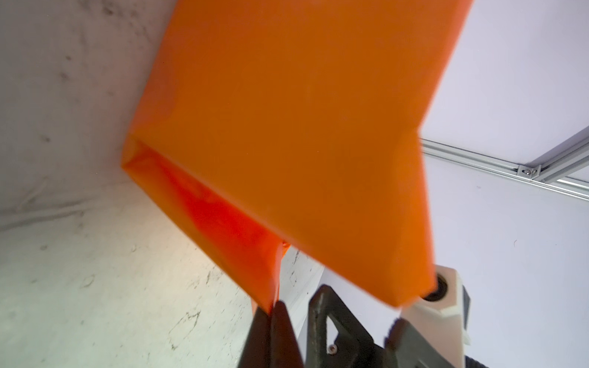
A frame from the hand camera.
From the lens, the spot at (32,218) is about 6.3 centimetres away.
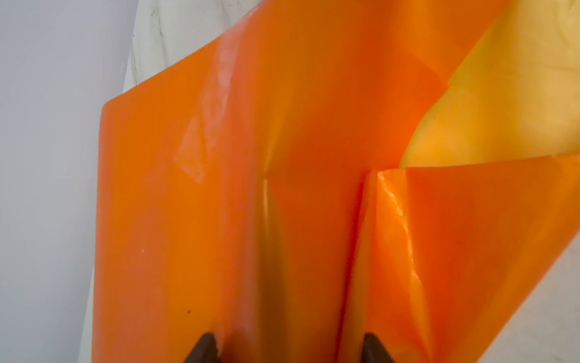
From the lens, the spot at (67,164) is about 37.0 centimetres away.
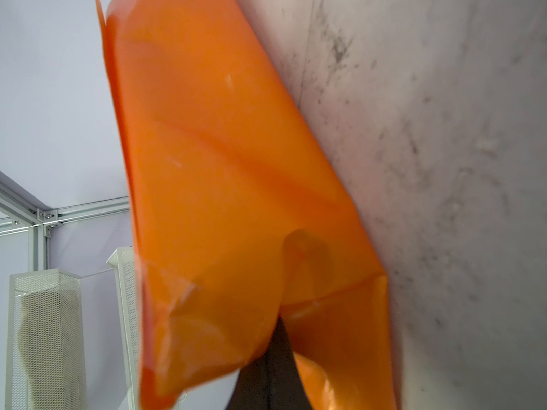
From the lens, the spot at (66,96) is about 34.5 centimetres away.
